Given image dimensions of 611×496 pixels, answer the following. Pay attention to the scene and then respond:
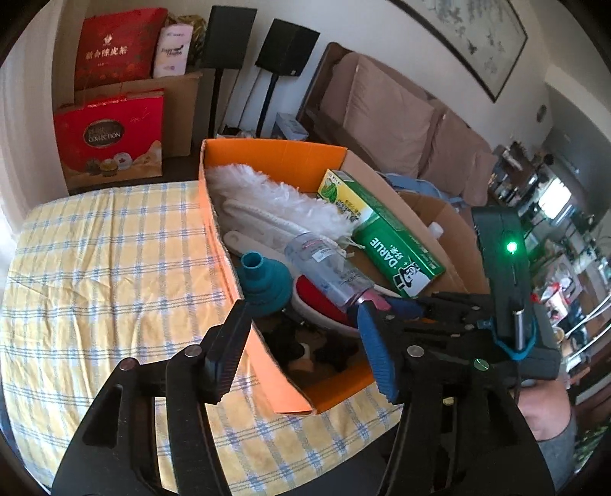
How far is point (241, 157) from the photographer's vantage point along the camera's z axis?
0.896ft

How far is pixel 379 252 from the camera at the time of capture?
0.965 ft

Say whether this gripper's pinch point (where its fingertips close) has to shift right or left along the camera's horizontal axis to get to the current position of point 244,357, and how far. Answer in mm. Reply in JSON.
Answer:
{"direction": "left", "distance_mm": 54}

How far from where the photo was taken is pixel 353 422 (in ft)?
0.593

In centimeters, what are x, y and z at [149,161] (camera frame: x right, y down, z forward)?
(-39.4, -22.5, 47.8)

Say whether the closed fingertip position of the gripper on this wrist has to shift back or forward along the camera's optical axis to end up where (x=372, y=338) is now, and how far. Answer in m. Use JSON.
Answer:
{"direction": "back", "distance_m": 0.037}

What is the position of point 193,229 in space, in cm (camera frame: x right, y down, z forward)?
(-13.5, -2.5, 26.7)

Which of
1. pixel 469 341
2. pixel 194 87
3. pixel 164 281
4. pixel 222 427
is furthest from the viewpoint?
pixel 194 87

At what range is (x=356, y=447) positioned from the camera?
6.38 inches

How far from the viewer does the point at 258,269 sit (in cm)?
18.5

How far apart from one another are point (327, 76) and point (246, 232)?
0.922m

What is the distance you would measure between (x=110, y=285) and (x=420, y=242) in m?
0.374

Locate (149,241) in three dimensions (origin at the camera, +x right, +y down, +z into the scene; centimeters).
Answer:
(-18.0, -0.9, 23.4)

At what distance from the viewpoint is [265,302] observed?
0.652 feet

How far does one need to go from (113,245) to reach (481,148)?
6.185ft

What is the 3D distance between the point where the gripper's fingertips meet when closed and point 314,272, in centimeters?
10.4

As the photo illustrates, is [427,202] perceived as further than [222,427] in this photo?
Yes

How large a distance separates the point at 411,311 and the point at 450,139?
1251 mm

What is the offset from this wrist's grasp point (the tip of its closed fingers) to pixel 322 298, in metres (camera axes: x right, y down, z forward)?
(0.020, 0.016, 0.109)

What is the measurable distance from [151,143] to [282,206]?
448 mm

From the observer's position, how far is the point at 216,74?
56.8 cm

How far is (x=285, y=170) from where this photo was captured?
1.048 ft

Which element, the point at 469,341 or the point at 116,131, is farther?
the point at 116,131

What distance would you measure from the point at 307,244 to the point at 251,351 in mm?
123

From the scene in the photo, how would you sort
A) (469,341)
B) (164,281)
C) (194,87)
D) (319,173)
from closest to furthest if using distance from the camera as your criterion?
(469,341) → (164,281) → (319,173) → (194,87)

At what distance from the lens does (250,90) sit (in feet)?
2.538

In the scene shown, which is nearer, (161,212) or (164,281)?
(164,281)
